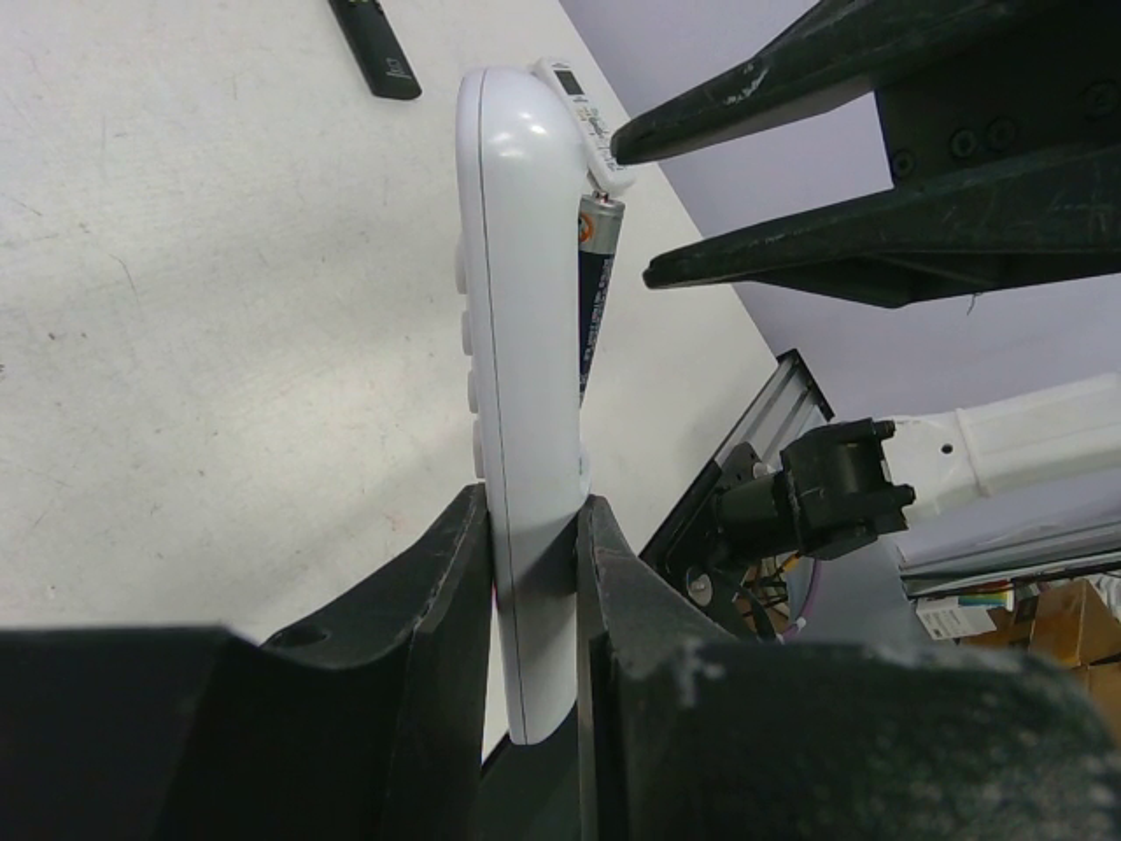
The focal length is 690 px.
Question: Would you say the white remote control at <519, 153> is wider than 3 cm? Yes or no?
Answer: No

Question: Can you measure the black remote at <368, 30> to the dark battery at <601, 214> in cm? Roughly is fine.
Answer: 43

